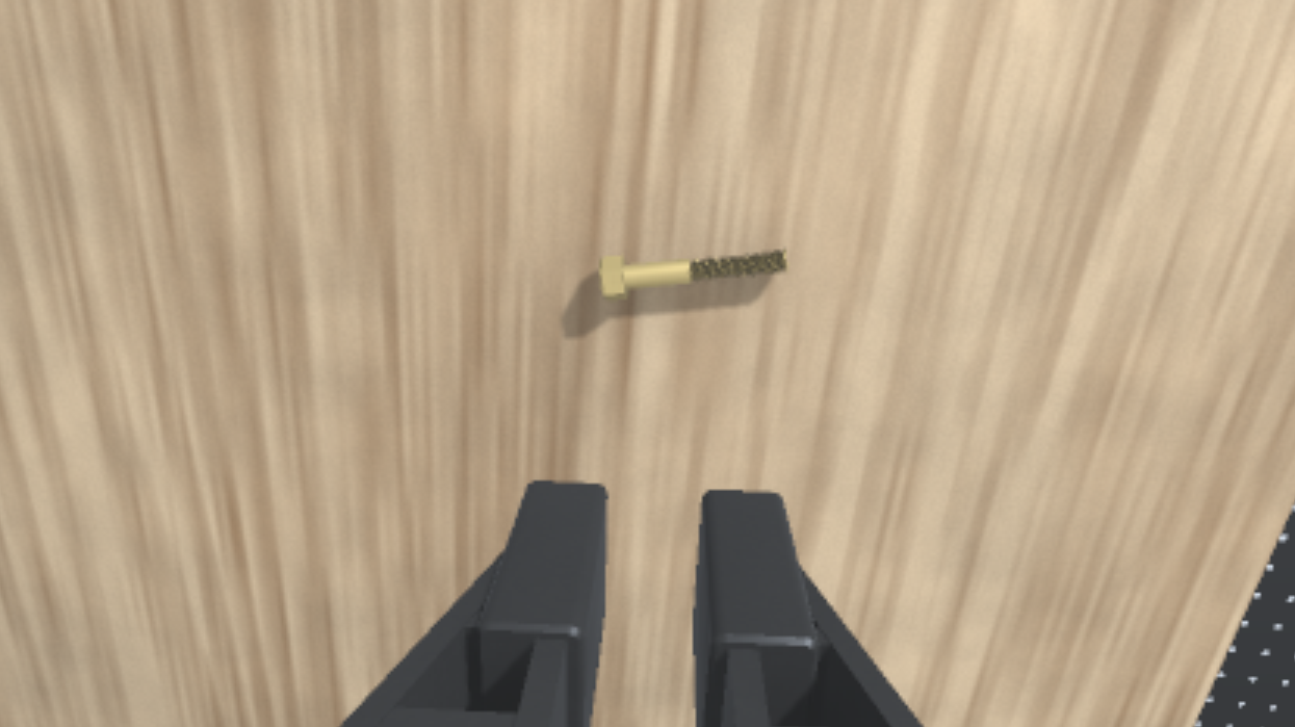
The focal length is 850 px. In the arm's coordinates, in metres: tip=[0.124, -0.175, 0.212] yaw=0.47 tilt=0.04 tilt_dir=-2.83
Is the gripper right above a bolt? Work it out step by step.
Bolt: pixel (681, 273)
Spot straight below the gripper: (681, 310)
Offset right in the image ≈ 0.000 m
Offset up in the image ≈ 0.011 m
Image right, in the arm's axes = (cos(yaw), sin(yaw)) = (cos(0.47), sin(0.47)) = (0.892, 0.453)
Image up, in the arm's axes = (-sin(yaw), cos(yaw)) = (-0.453, 0.892)
Move = offset right × image right + offset up × image up = 0.000 × (0.892, 0.453) + 0.011 × (-0.453, 0.892) = (-0.005, 0.010) m
New position = tip + move = (0.124, -0.175) + (-0.005, 0.010) = (0.119, -0.165) m
Length of the move = √((-0.005)² + 0.010²) = 0.011 m
Lined up (within 0.02 m)? 0.011 < 0.02, so yes
